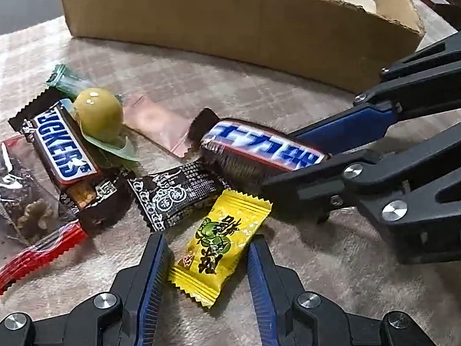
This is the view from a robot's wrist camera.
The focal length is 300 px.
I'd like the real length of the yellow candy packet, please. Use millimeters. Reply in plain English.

Around 48 mm, longest side.

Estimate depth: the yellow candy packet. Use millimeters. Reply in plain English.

123 mm from the camera.

